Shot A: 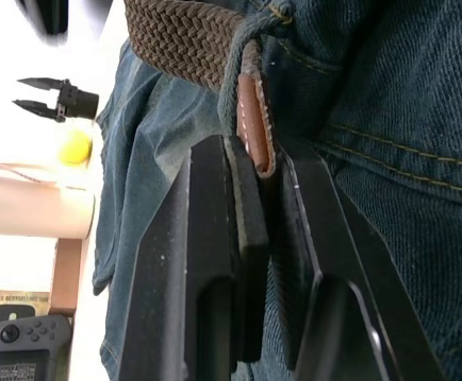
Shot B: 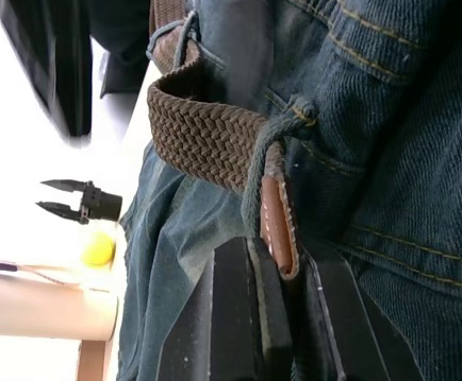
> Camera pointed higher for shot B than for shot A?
yes
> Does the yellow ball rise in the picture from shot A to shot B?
no
